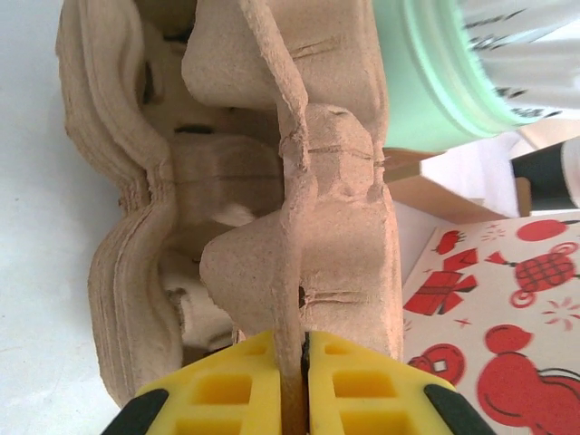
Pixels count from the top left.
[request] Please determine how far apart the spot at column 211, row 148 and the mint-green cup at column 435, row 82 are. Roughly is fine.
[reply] 104 mm.
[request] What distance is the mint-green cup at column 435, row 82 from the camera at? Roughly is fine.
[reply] 159 mm.
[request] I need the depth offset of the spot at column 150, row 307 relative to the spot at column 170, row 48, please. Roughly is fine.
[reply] -44 mm.
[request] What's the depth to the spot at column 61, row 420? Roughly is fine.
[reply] 170 mm.
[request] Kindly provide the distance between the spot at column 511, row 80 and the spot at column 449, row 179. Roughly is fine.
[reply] 180 mm.
